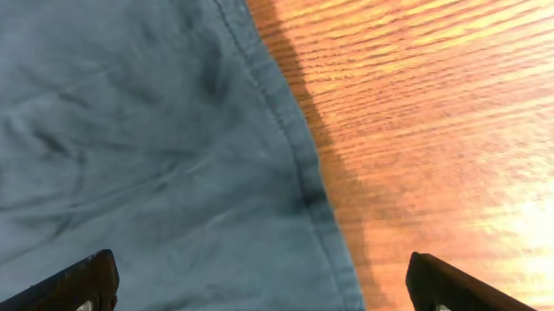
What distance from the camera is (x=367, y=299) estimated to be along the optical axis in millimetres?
163

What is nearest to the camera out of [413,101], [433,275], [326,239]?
[433,275]

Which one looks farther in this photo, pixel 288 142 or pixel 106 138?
pixel 106 138

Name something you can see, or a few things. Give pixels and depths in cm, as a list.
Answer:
- shorts [295,156]: 14.8 cm

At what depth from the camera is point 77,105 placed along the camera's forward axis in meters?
0.167

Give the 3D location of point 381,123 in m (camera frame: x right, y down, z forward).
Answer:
(0.046, -0.014, 0.134)

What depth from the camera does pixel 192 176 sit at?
0.164m

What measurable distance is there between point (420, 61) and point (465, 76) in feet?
0.059

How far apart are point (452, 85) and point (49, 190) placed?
235mm

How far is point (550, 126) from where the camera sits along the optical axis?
12.0 centimetres

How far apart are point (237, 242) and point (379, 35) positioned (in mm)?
126

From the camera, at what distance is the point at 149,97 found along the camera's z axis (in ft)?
0.511

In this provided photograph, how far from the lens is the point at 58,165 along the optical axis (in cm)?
18.3

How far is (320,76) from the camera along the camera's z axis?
0.438ft

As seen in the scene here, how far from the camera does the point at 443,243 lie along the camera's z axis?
144 mm

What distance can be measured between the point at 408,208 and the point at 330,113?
2.28 inches

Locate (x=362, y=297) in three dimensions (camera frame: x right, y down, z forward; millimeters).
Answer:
(46, 76, 163)

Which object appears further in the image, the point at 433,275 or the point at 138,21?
the point at 138,21
